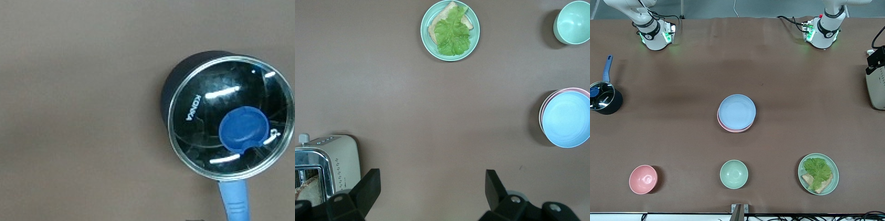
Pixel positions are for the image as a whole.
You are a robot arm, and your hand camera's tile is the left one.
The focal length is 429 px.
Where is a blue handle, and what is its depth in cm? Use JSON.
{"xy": [231, 117], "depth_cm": 53.7}
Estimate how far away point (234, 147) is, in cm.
54.2
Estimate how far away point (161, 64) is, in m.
0.638
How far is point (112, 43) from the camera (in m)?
0.631
